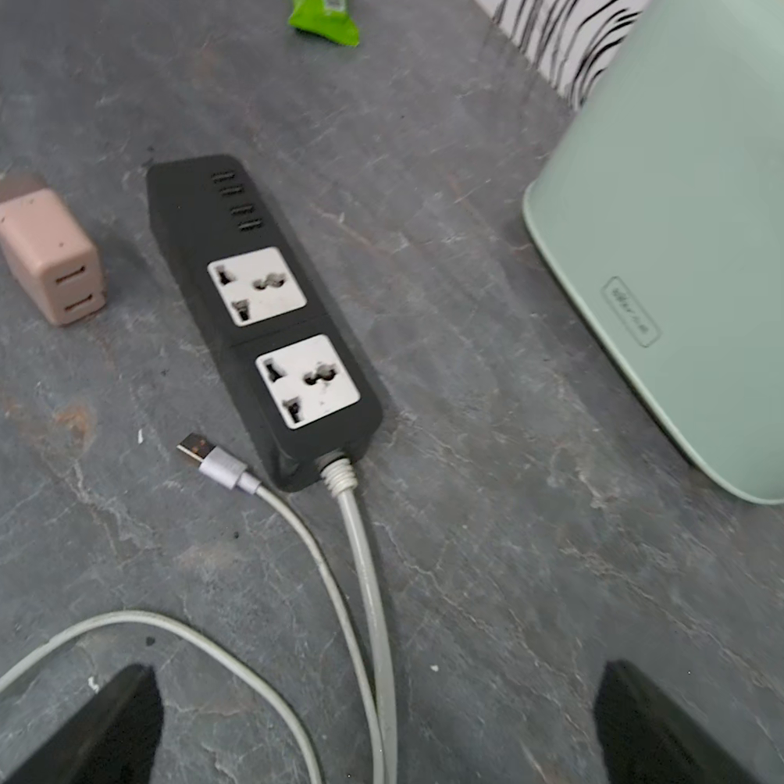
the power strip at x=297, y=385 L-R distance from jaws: 3.6 cm left
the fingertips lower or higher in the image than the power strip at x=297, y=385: lower
